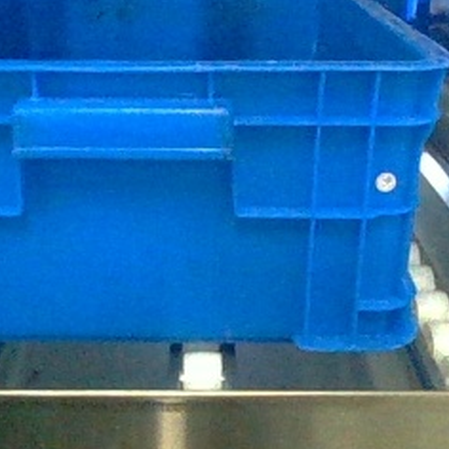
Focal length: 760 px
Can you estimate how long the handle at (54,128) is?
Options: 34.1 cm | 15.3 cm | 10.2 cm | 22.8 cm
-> 10.2 cm
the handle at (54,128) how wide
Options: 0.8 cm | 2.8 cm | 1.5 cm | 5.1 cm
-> 2.8 cm
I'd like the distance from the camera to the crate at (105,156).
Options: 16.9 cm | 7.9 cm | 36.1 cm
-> 36.1 cm
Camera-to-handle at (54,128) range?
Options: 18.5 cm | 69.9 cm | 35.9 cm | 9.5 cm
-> 35.9 cm
